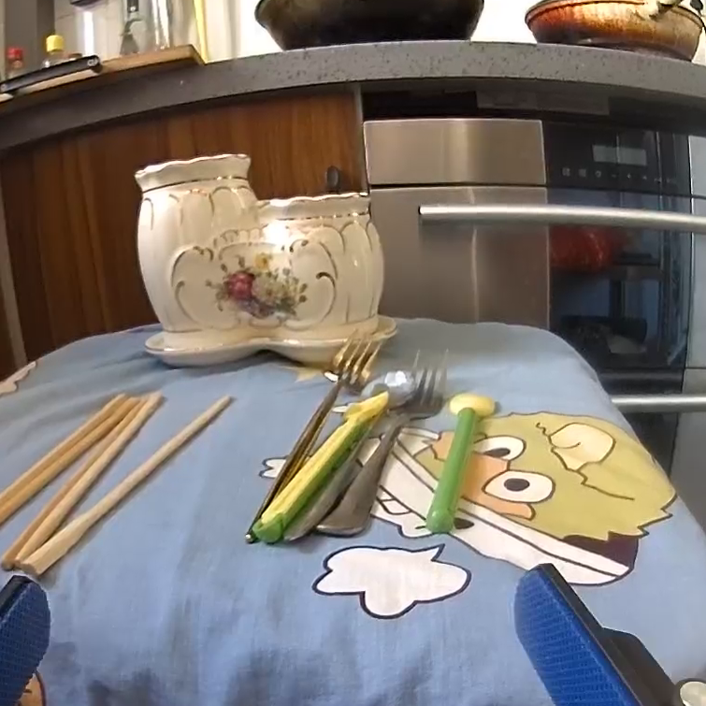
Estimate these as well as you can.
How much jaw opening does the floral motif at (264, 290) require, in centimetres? Around 4.4 centimetres across.
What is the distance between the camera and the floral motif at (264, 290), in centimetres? 38.2 centimetres or so.
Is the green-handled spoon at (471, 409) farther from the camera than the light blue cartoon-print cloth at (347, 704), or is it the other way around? The green-handled spoon is farther.
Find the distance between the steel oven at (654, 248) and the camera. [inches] About 21.6 inches.
